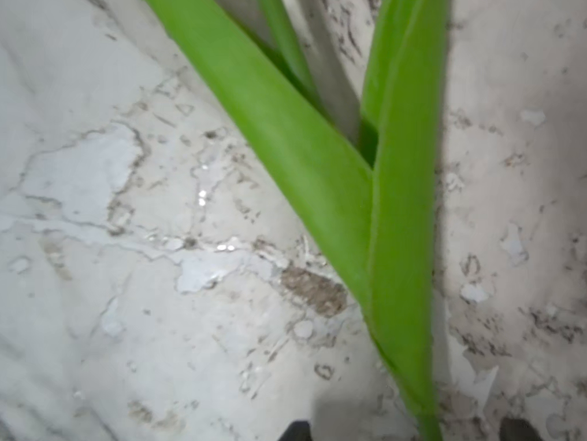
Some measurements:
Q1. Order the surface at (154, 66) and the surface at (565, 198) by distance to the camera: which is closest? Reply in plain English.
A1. Between the surface at (565, 198) and the surface at (154, 66), the nearer to the camera turns out to be the surface at (565, 198).

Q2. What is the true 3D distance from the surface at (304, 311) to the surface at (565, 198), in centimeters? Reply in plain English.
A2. The surface at (304, 311) and the surface at (565, 198) are 7 cm apart.

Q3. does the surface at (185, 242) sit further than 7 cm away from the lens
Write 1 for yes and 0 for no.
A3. 1

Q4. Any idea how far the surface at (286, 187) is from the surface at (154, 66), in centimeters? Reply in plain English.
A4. Taking depth into account, the surface at (286, 187) and the surface at (154, 66) are 4 cm apart.

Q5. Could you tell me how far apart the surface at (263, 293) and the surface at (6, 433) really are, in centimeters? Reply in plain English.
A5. The segment joining the surface at (263, 293) and the surface at (6, 433) has a length of 7 cm.

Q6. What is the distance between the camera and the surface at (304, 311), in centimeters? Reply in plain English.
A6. Along the camera's viewing axis, the surface at (304, 311) is 10 cm out.

